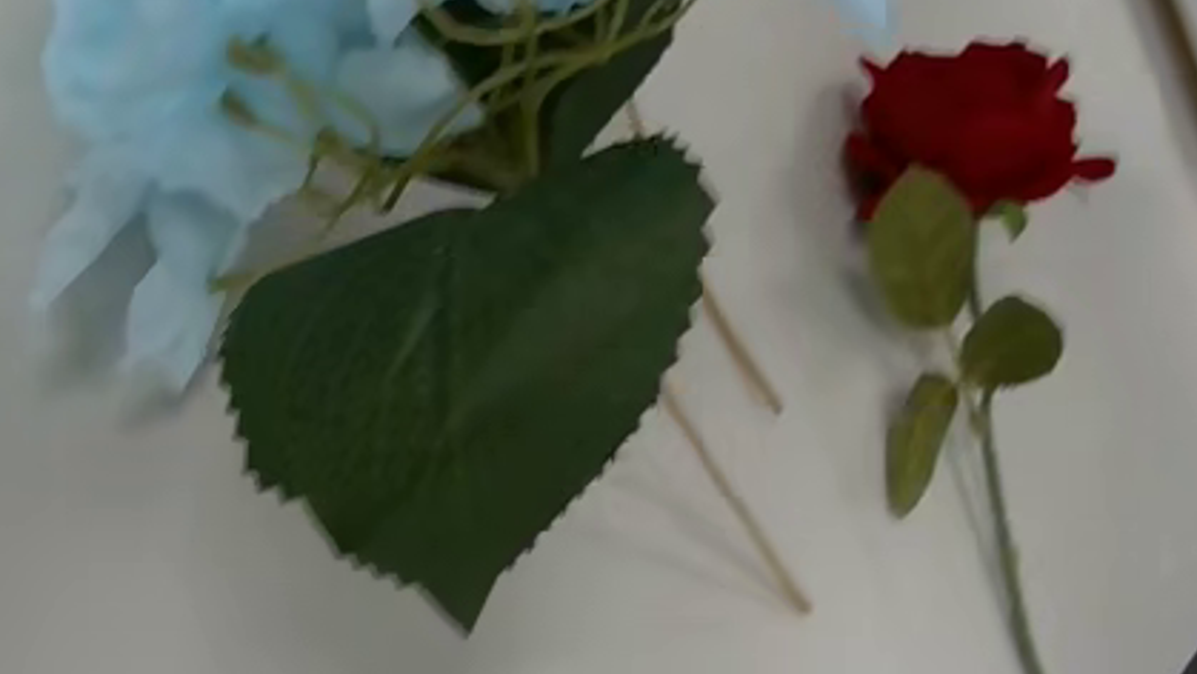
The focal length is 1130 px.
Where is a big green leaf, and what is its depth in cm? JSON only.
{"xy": [438, 401], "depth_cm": 17.8}
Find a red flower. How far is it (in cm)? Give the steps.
Pixel: (995, 124)
Endpoints: (844, 147), (1076, 112)
Apparent size = sqrt((1076 - 844)^2 + (147 - 112)^2) = 235 px
Real size: about 8.3 cm
Depth = focal length * real size / apparent size = 1130 * 8.3 / 235 = 39.9 cm
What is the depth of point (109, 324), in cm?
24.3
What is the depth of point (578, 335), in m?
0.182
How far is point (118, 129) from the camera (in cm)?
20.1
